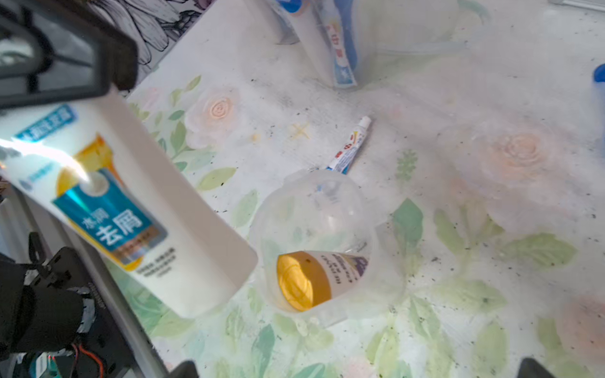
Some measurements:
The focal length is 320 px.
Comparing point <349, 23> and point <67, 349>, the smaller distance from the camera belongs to point <349, 23>.
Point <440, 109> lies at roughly 33 cm from the camera.
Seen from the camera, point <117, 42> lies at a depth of 11 cm.
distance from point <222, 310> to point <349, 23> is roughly 31 cm
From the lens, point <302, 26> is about 32 cm away.
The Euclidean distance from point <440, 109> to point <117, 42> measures 31 cm.
